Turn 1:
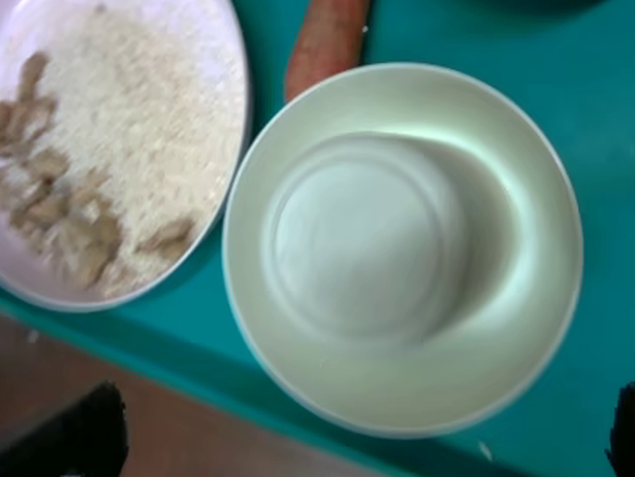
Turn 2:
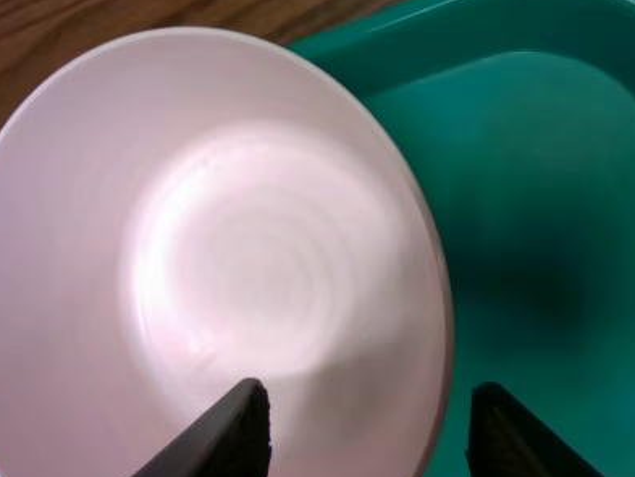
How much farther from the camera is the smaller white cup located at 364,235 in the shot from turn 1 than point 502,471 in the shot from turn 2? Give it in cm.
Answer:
5.4 cm.
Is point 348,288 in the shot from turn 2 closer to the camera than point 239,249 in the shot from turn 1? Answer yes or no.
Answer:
Yes.
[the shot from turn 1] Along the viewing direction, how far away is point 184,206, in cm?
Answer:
24.7 cm.
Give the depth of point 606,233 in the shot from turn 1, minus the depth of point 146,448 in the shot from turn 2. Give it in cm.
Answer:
3.7 cm.
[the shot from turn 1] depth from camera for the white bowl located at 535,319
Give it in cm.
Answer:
15.5 cm.
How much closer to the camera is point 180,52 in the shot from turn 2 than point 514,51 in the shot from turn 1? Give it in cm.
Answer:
8.2 cm.
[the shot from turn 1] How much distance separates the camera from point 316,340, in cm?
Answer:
13.8 cm.
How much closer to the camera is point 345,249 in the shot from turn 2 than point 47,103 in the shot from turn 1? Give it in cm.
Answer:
13.5 cm.
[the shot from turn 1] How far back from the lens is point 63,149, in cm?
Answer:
26.6 cm.
